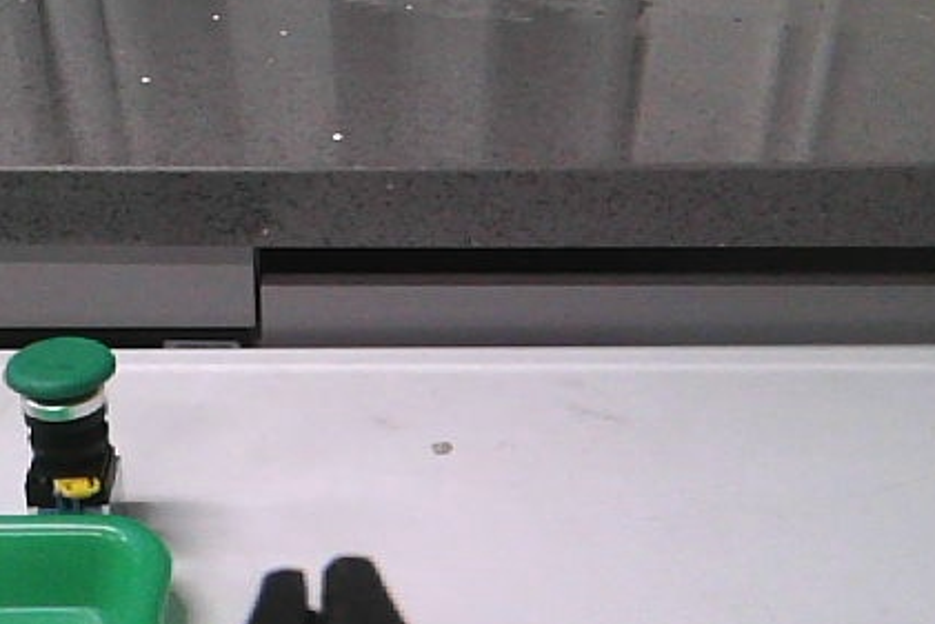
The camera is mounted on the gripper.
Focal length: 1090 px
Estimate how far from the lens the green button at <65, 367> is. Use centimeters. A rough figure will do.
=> 38cm
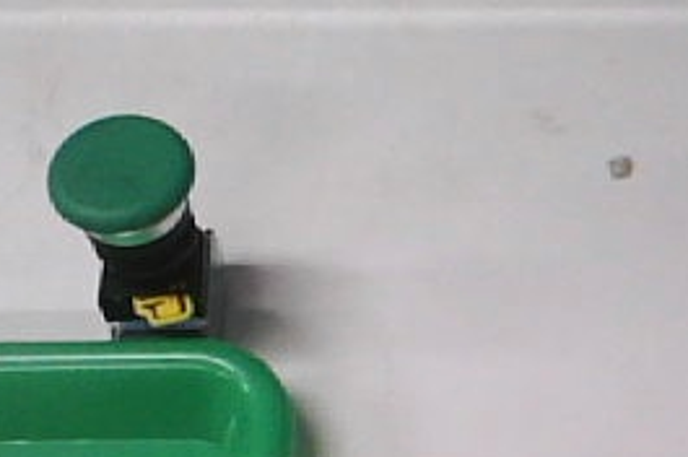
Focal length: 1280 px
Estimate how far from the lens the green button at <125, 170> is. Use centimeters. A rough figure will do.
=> 34cm
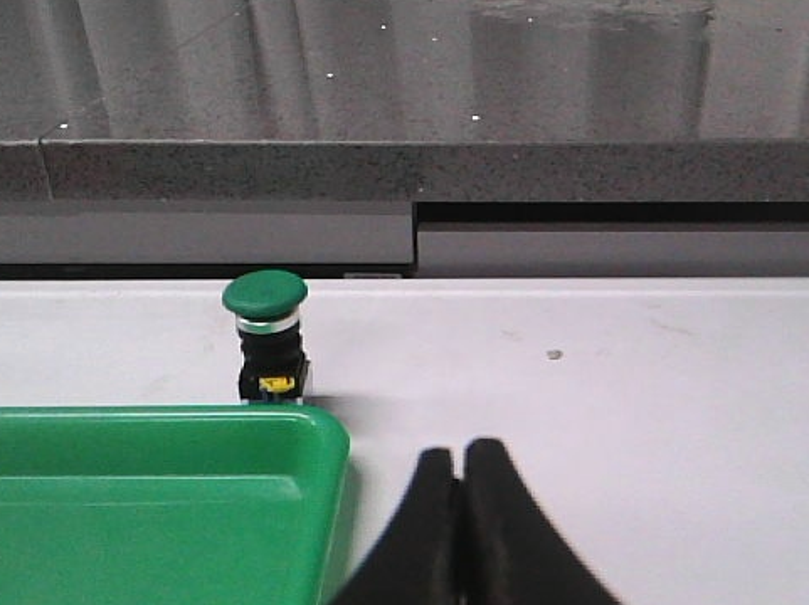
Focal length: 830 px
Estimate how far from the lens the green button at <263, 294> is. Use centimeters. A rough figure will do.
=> 38cm
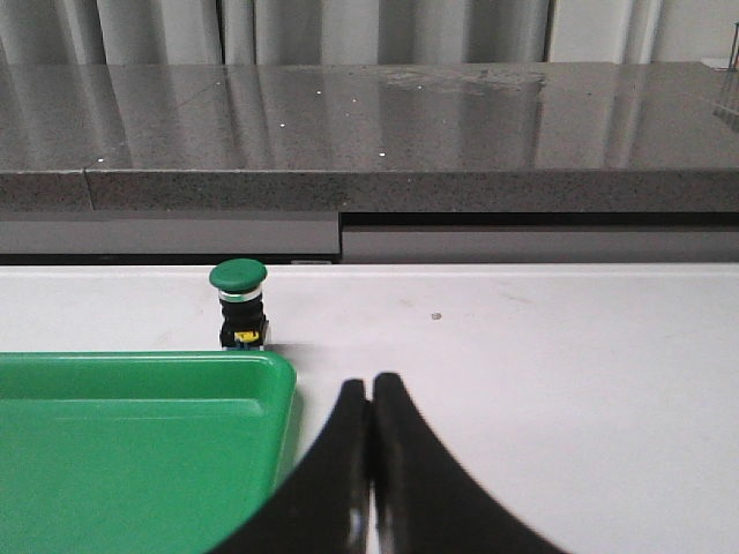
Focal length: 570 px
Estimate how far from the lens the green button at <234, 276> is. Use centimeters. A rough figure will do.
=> 38cm
